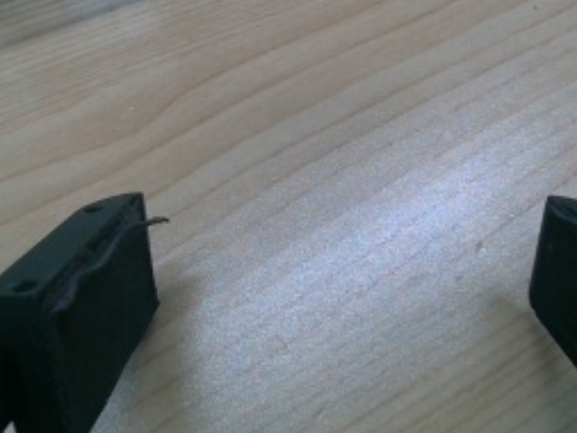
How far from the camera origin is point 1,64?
0.141 meters

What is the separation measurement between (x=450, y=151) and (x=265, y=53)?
58mm

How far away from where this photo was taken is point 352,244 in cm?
11.3

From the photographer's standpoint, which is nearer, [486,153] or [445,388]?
[445,388]

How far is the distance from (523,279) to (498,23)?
8.1cm

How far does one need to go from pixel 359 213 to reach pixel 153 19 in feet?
0.282

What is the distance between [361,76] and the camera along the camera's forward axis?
0.136m

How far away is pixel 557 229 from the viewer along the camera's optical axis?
0.082 metres

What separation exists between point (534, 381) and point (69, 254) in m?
0.090

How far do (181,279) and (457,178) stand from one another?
0.229ft

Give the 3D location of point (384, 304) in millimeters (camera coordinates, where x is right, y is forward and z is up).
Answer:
(21, 106, -19)

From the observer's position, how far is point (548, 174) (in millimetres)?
120

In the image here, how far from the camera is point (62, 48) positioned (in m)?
0.143

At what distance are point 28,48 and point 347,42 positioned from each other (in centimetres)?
9.0

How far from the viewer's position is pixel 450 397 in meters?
0.096

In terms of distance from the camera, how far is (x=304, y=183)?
4.76 inches

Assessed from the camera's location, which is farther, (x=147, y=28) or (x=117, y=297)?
(x=147, y=28)

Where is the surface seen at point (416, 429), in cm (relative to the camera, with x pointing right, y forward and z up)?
(2.5, 9.4, -4.2)

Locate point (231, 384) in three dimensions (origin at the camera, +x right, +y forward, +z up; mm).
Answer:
(-11, 99, -34)

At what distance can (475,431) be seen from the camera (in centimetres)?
9.3

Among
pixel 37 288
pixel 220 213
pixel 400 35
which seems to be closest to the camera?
pixel 37 288

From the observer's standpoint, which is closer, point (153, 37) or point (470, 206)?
point (470, 206)

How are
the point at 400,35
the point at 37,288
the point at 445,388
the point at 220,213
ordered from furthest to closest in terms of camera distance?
the point at 400,35 → the point at 220,213 → the point at 445,388 → the point at 37,288
